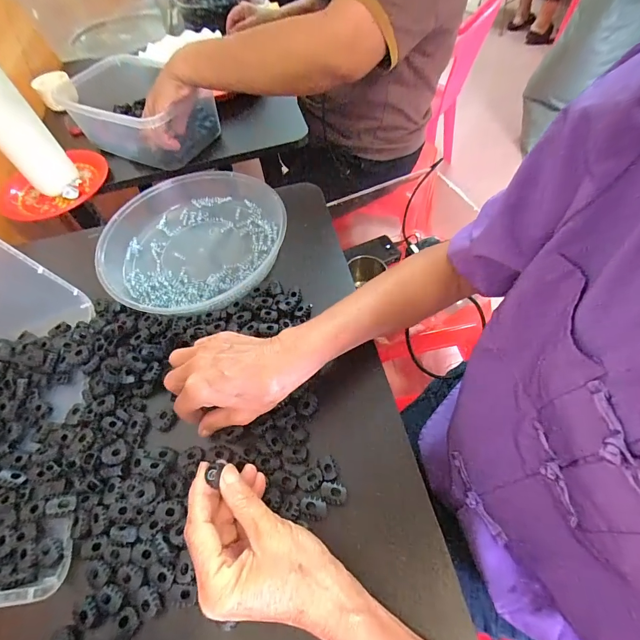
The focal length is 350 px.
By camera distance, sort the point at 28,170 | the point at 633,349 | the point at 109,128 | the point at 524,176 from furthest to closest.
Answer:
the point at 109,128
the point at 28,170
the point at 524,176
the point at 633,349

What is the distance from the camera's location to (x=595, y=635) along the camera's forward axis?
266 millimetres

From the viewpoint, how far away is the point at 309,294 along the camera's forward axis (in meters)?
0.45

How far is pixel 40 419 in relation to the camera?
0.35 meters

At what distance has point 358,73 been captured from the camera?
1.665ft

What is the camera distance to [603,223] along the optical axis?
0.22 m

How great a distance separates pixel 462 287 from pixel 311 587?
0.955ft

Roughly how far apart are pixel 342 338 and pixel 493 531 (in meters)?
0.25

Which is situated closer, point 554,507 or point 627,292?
point 627,292

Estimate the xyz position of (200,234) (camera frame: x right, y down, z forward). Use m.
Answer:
(-0.163, -0.117, 0.484)

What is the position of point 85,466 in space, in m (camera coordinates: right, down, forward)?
(-0.210, 0.131, 0.315)

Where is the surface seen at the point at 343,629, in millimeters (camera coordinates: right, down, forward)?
(13, 179, 205)

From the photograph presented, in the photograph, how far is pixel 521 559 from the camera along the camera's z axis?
33.5 centimetres

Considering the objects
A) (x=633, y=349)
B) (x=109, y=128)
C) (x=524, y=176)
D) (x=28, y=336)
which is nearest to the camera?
(x=633, y=349)

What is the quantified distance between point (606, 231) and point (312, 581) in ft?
0.93

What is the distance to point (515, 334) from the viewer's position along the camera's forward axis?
0.31 m

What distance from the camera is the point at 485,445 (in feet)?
1.18

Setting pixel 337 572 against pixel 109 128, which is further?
pixel 109 128

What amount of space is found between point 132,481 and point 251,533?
0.488ft

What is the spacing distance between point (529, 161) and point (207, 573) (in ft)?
1.14

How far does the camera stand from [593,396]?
227mm

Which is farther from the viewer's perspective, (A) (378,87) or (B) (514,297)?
(A) (378,87)

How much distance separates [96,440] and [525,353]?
395 mm
